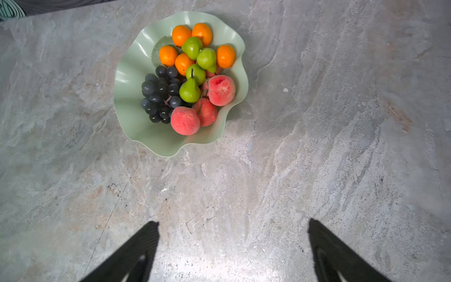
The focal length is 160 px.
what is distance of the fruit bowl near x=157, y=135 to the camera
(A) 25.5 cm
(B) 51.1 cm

A

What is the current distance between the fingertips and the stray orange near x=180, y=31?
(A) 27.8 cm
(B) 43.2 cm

A

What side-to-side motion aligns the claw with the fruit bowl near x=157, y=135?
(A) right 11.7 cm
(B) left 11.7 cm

B

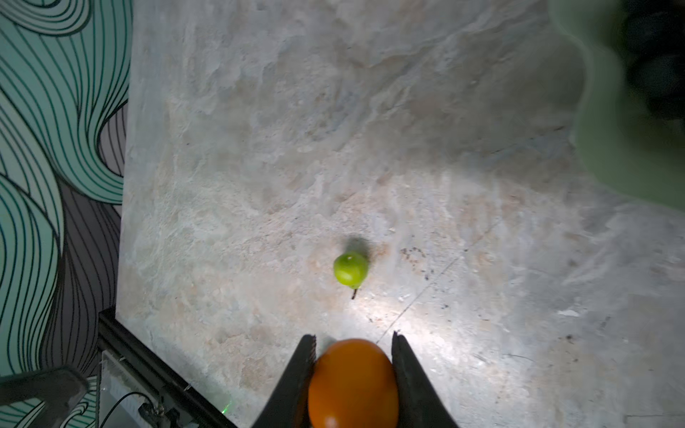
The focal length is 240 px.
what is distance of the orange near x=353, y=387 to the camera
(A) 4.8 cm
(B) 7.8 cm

B

